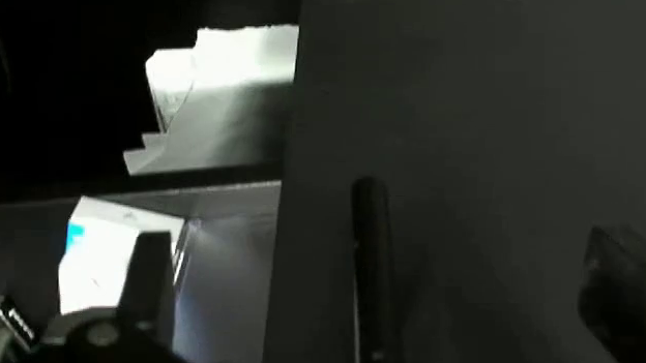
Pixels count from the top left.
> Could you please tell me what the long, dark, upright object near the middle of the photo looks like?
It looks like a dark bar or handle with a rounded top.
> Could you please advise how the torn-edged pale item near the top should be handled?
Gently, without tearing it further.
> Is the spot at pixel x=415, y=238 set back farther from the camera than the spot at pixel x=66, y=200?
no
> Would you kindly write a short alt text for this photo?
A dim view of pale items in a dark compartment beside a large, dark grey surface.
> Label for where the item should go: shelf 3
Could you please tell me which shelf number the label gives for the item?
The label says the item should go on shelf 3.
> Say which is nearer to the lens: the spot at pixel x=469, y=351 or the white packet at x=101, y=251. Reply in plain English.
Comparing the spot at pixel x=469, y=351 and the white packet at x=101, y=251, the smaller distance from the camera belongs to the spot at pixel x=469, y=351.
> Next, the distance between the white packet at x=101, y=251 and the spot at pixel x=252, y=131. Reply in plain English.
Going straight from the white packet at x=101, y=251 to the spot at pixel x=252, y=131 covers 12.7 inches.
